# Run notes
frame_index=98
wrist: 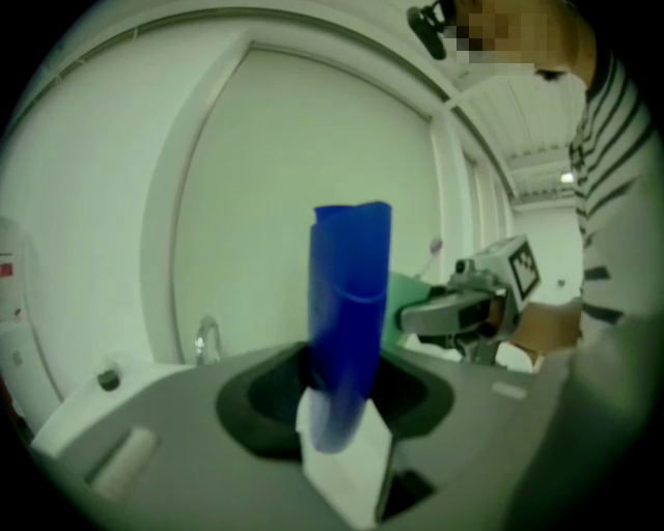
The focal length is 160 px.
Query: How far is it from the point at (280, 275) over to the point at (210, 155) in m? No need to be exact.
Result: ~0.57 m
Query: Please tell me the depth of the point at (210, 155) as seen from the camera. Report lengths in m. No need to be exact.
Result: It's 0.45 m away.
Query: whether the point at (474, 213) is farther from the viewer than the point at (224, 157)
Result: yes
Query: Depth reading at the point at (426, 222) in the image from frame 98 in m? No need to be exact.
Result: Around 0.95 m.
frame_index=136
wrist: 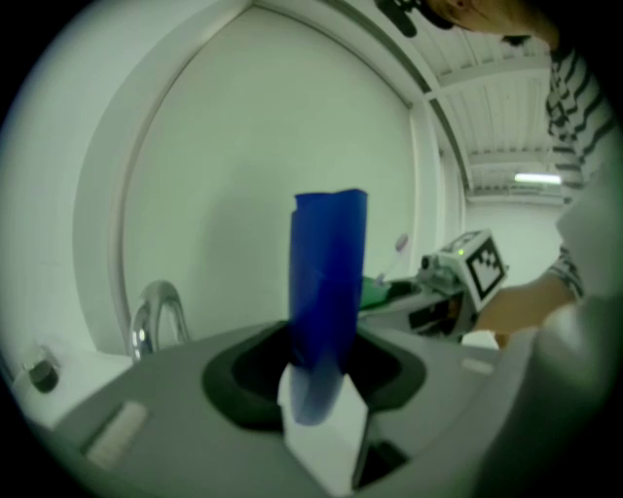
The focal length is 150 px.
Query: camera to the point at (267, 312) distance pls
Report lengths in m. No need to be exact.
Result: Looks like 0.44 m.
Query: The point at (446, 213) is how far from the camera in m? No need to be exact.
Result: 0.91 m or so.
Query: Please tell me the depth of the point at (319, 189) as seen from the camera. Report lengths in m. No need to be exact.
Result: Looks like 0.51 m.
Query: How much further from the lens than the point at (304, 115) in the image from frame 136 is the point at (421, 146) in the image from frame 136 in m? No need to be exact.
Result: Looks like 0.48 m.
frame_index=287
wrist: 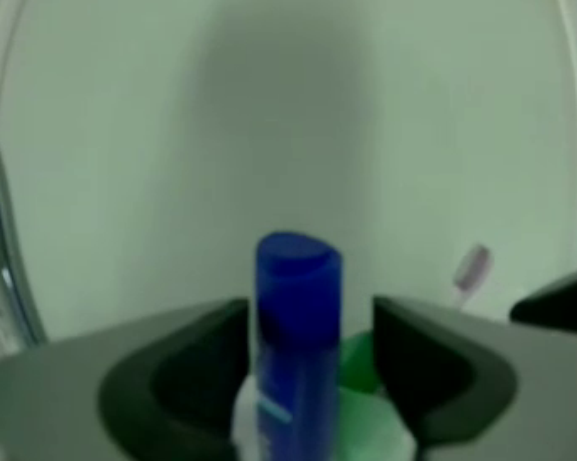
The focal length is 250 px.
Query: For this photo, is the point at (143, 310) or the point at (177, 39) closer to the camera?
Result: The point at (177, 39) is the nearer one.
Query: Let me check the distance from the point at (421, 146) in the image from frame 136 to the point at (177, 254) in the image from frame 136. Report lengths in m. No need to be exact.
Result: The distance is about 1.69 m.
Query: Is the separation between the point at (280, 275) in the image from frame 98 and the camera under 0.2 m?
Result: no
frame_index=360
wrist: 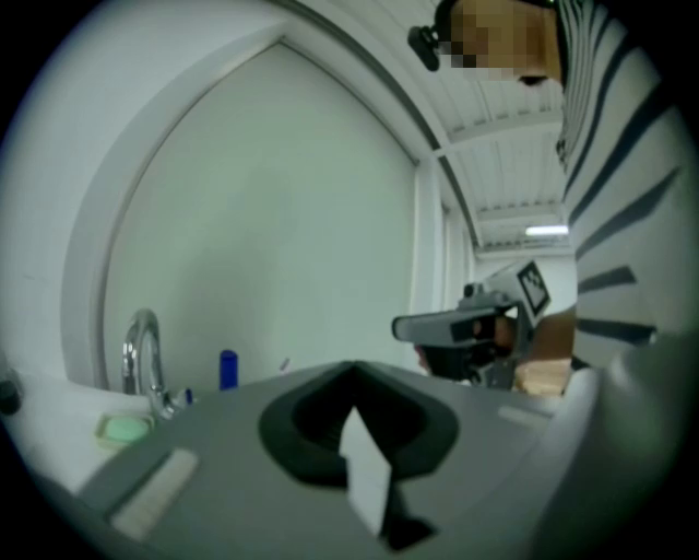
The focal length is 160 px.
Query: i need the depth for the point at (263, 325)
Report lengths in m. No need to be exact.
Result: I'd estimate 0.48 m.
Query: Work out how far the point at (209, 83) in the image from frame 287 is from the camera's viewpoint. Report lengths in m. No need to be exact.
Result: Depth: 0.26 m.
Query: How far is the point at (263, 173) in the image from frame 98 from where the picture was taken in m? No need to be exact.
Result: 0.54 m or so.
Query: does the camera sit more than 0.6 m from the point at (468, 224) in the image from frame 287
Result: no
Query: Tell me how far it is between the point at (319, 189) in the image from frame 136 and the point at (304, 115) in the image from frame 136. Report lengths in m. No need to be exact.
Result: Around 0.31 m.
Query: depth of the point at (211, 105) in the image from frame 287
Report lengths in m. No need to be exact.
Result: Depth: 0.27 m.
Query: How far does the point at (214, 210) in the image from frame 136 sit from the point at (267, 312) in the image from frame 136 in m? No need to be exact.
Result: They're about 0.34 m apart.
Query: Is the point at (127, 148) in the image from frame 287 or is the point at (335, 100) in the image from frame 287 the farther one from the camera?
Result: The point at (335, 100) in the image from frame 287 is farther.
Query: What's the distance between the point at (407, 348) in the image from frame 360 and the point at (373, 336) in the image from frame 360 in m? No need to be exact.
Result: 0.48 m or so.
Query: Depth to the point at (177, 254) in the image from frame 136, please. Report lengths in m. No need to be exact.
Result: Roughly 0.30 m.
